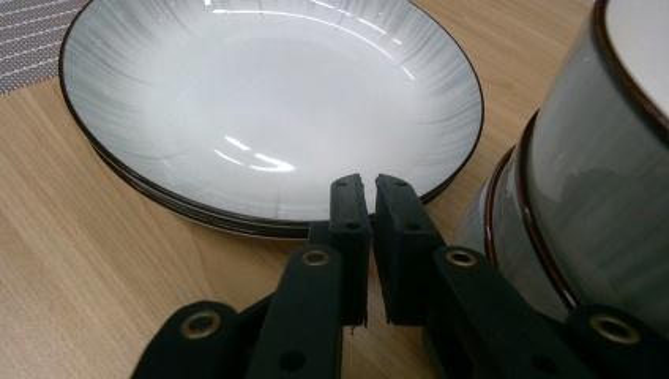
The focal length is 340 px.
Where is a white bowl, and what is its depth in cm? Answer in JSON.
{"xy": [242, 100], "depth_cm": 17.5}
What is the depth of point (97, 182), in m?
0.145
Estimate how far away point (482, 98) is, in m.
0.160
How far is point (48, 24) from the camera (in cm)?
19.5
